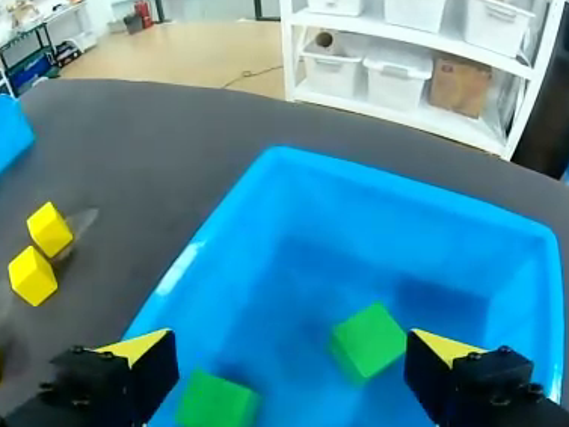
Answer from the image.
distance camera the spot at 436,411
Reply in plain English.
In camera coordinates, the spot at 436,411 has a depth of 7.2 cm.
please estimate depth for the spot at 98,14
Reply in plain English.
From the lens, the spot at 98,14 is about 314.8 cm away.
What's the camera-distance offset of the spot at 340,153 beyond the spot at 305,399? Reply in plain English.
Depth-wise, the spot at 340,153 exceeds the spot at 305,399 by 13.0 cm.
